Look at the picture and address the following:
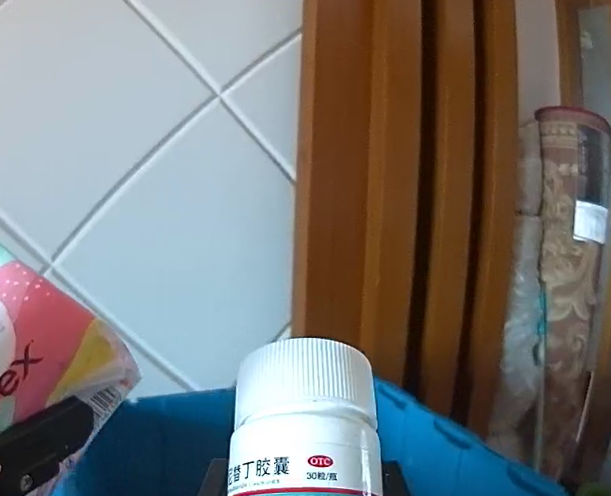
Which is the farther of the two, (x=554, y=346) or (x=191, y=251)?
(x=554, y=346)

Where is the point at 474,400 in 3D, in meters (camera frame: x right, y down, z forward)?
(0.381, 0.330, 1.005)

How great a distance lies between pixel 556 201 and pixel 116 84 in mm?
981

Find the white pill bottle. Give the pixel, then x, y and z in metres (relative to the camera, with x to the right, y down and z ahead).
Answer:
(304, 479), at (0.000, 0.047, 0.091)

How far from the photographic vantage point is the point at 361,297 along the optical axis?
2.911 feet

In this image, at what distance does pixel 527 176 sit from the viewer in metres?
1.068

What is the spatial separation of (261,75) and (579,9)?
1.160m

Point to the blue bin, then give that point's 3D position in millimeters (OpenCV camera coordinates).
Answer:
[509, 471], at (189, 197, 384)

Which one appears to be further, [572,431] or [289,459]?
[572,431]

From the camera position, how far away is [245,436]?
103 millimetres

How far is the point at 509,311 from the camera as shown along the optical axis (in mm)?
1036

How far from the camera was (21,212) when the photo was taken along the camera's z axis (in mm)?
716

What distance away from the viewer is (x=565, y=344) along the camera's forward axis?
1059 millimetres

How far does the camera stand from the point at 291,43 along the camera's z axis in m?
0.901

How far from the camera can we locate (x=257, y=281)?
3.006ft

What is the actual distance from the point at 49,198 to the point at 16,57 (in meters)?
0.264

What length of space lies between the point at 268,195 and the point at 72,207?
355 millimetres

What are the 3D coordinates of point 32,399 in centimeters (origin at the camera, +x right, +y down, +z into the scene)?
(-8.1, 4.1, 12.2)
